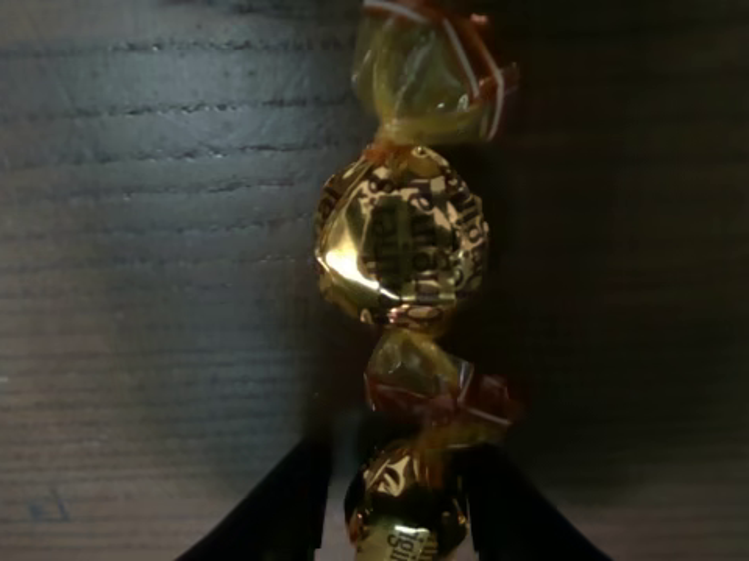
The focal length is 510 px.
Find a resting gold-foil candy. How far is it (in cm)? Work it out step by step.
Position in the image: (401, 225)
Opposite edges: (387, 323), (416, 146)
Size in the image = √((416 − 387)² + (323 − 146)²) = 179 px
True size ≈ 2.3 cm
Distance from the camera = focal length × true size / size in the image = 510 × 2.3 / 179 = 6.6 cm
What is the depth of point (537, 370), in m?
0.088
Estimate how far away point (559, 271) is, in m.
0.080
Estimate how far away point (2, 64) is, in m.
0.067
